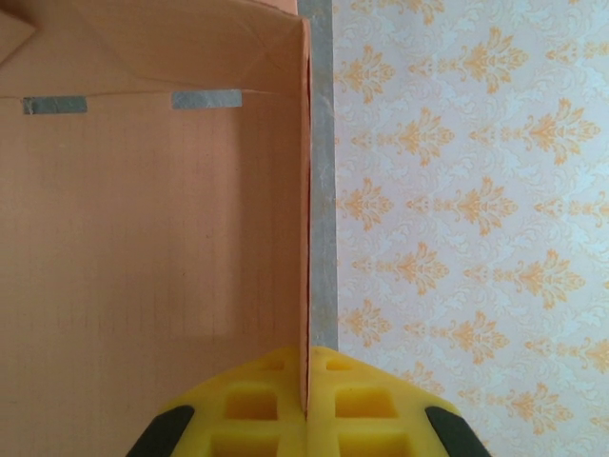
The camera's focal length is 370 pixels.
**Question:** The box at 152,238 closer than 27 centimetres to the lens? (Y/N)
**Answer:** Y

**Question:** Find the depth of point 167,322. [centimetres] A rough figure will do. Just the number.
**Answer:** 11

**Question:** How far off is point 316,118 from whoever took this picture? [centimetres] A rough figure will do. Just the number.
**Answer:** 37

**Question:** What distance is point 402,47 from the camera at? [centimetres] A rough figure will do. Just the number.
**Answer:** 39

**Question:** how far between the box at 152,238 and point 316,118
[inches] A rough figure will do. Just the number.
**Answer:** 11

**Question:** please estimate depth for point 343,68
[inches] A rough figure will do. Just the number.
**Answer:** 16

